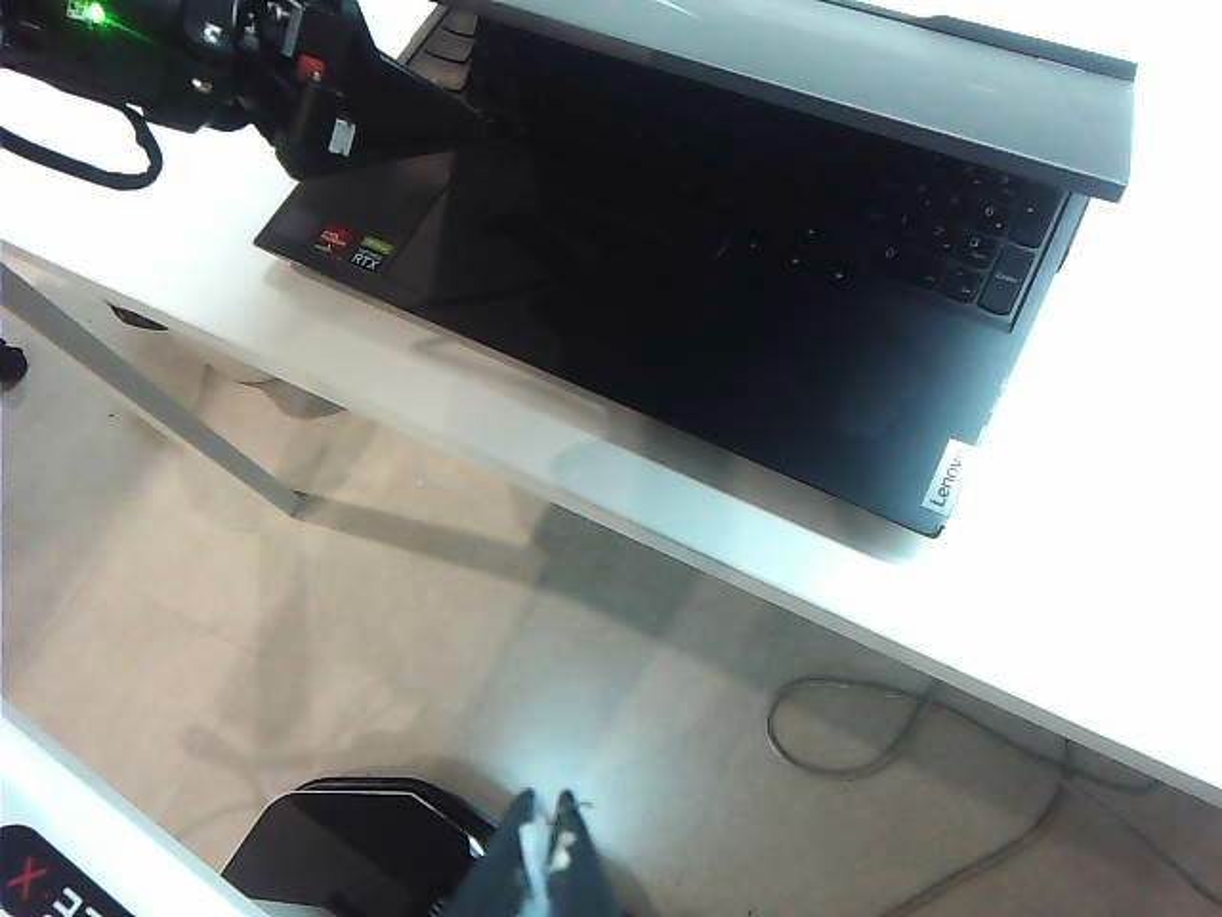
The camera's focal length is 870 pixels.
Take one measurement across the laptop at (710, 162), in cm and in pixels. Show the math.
Actual size ≈ 35.2 cm
Opposite edges: (417, 37), (1040, 304)
Size in pixels = √((1040 - 417)² + (304 - 37)²) = 678 px
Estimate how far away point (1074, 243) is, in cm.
40.2
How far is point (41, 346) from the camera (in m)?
1.45
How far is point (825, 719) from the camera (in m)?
1.05
